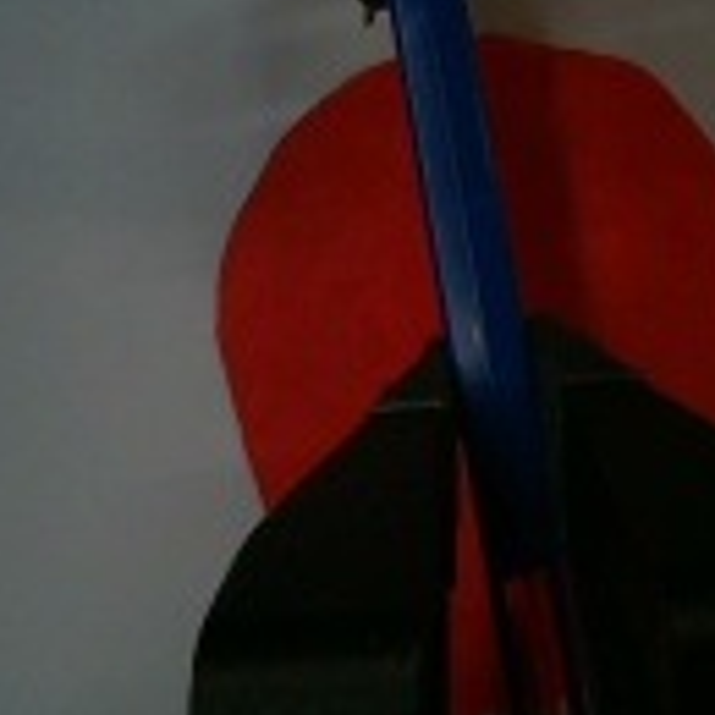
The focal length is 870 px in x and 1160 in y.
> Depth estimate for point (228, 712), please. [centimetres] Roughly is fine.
7 cm
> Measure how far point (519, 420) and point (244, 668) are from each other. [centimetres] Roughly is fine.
6 cm
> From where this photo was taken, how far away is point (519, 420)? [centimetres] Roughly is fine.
12 cm
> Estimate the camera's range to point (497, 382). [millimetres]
126 mm
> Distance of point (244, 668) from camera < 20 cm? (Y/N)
Y
